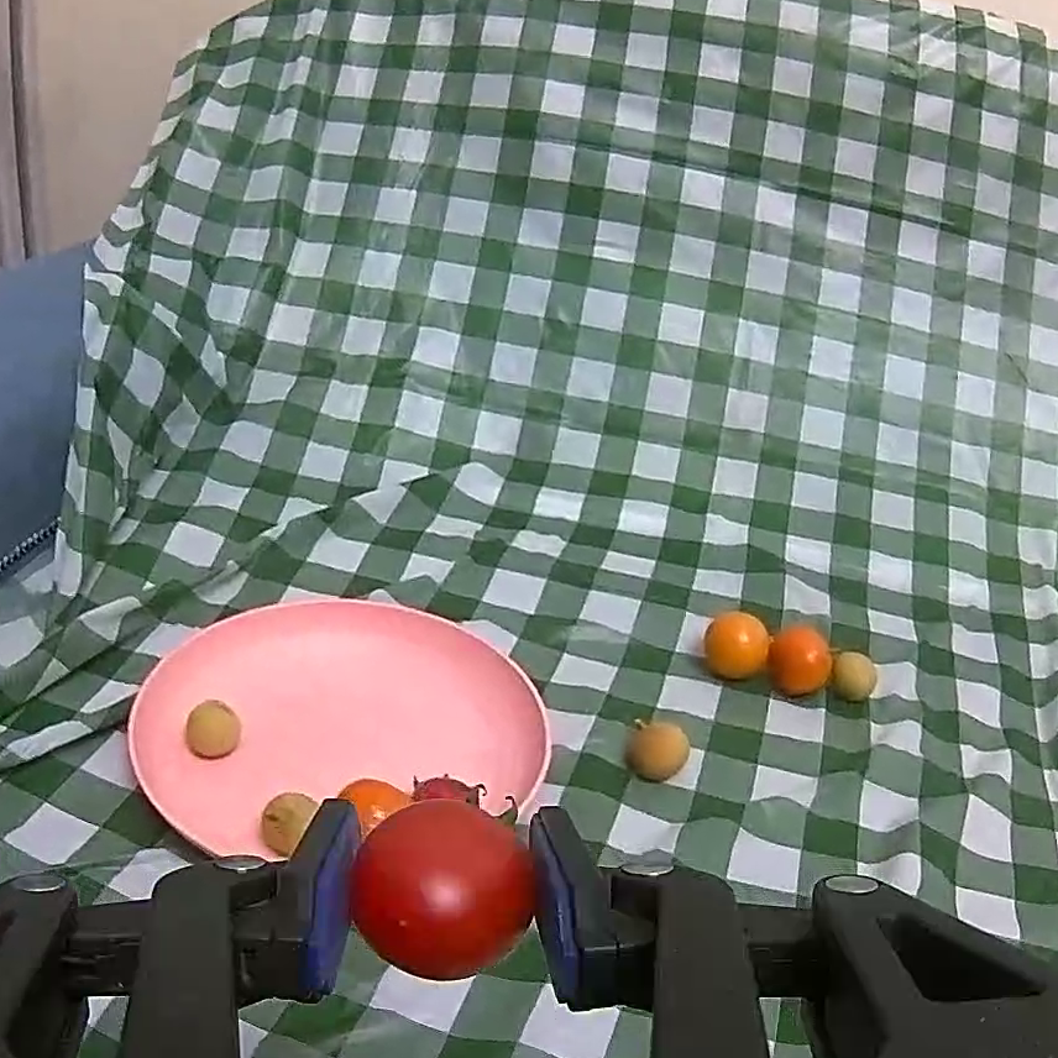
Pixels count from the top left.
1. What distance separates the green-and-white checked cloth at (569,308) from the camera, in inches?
27.3 in
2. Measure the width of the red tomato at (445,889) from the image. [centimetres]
2.5 cm
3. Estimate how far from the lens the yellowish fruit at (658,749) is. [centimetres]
43.4 cm
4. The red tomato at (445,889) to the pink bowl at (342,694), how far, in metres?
0.354 m
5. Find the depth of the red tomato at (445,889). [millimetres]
120 mm
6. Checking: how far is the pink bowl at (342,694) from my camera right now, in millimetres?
470 mm
